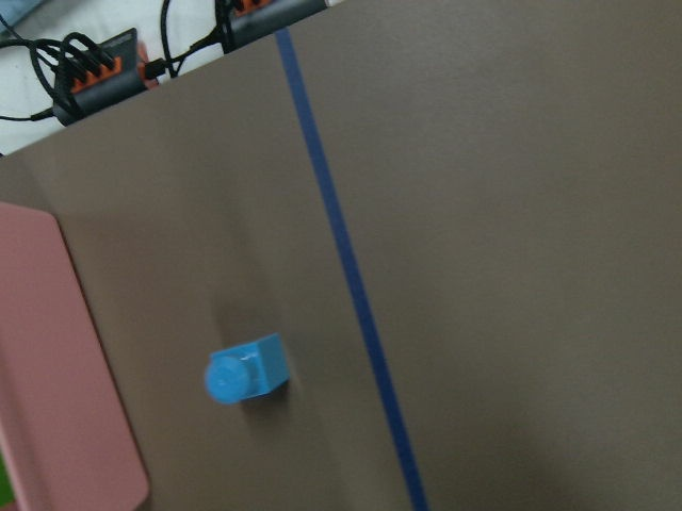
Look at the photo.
### How far away does pixel (4, 62) sit from the point where this was shot?
About 50.6 cm

### How far do you reckon pixel (51, 377) is from pixel (4, 62)?
About 38.6 cm

### In this photo, does pixel (126, 290) lie less than 20 cm from the point the shot was taken from?
No

### Which is closest to the camera between pixel (177, 259) and pixel (51, 377)?
Pixel (51, 377)

### Between pixel (424, 167) and pixel (302, 250), what's the distance?
About 9.5 cm

### How far is pixel (177, 259) to pixel (126, 290)?
About 4.6 cm

### Range to pixel (424, 167)?
About 30.7 cm

